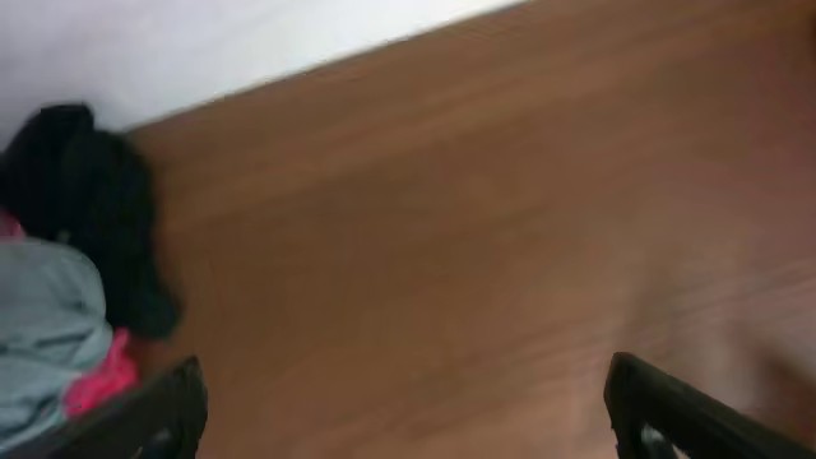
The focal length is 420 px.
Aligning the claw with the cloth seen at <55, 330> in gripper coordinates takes 29.4cm to the left and 15.2cm down.
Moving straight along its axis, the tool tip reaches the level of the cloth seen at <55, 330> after 19.7cm.
